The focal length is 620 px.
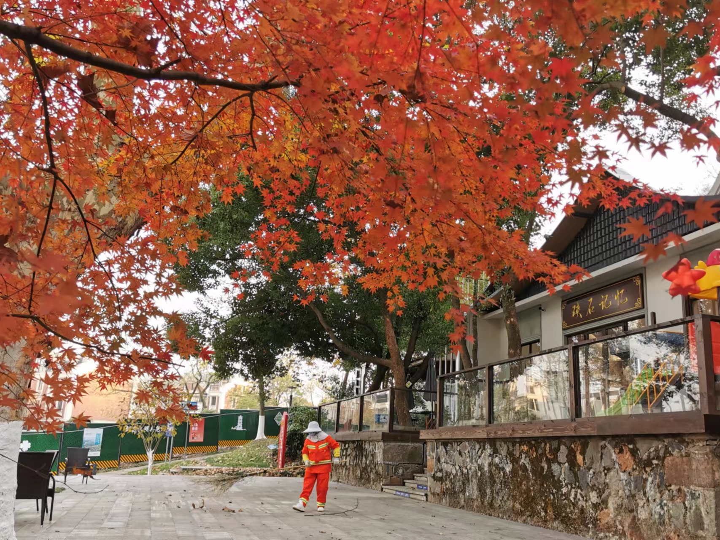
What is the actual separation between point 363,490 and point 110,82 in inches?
445

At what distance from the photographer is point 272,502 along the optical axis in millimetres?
11760

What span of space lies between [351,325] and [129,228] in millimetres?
11572

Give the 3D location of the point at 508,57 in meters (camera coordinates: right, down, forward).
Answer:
(1.68, -2.40, 6.98)

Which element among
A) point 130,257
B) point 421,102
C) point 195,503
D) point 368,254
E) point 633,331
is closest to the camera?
point 421,102

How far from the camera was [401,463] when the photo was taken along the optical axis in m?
15.2

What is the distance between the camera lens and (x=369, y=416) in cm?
1660

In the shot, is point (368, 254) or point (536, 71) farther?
point (368, 254)

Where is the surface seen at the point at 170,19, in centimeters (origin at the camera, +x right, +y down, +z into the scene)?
(-157, -207, 506)

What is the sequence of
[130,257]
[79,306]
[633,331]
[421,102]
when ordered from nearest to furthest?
[79,306] → [421,102] → [130,257] → [633,331]

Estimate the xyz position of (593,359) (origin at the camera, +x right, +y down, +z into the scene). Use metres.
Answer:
(3.18, 1.22, 8.45)

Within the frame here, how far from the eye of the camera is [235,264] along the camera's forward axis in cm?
1758

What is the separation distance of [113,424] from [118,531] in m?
21.5

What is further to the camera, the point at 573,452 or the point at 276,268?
the point at 276,268

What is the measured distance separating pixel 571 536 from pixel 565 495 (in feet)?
2.00

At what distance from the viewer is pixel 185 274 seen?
17.5 metres

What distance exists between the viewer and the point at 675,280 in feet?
24.4

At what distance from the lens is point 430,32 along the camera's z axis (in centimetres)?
586

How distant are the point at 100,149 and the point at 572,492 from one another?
24.2 ft

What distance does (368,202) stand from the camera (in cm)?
828

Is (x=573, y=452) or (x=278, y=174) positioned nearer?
(x=573, y=452)

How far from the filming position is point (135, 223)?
25.8 ft

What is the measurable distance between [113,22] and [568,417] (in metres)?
7.50
